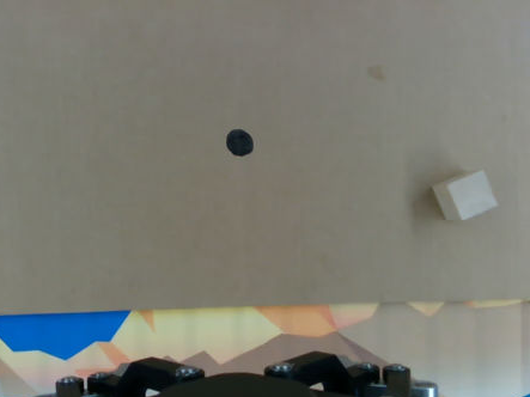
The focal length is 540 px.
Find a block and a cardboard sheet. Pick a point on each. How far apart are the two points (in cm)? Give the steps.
Block: pixel (465, 196), depth ≈ 40.9 cm
Cardboard sheet: pixel (391, 95), depth ≈ 43.9 cm
Difference across the image ≈ 9.6 cm
Depth difference = 43.9 - 40.9 = 3.0 cm
Total distance = sqrt(difference across the image^2 + depth difference^2) = sqrt(9.6^2 + 3.0^2) = 10.1 cm
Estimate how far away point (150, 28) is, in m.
0.433
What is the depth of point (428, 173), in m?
0.441
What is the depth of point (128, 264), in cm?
43.7
